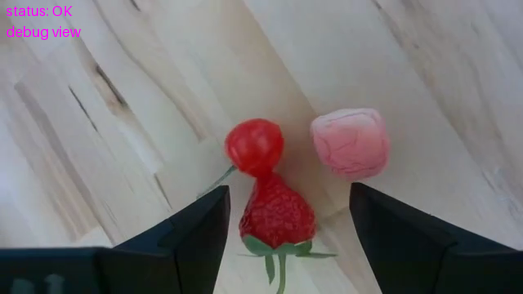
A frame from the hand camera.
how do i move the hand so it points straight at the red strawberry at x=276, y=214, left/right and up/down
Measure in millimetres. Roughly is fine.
5 mm left / 3 mm down
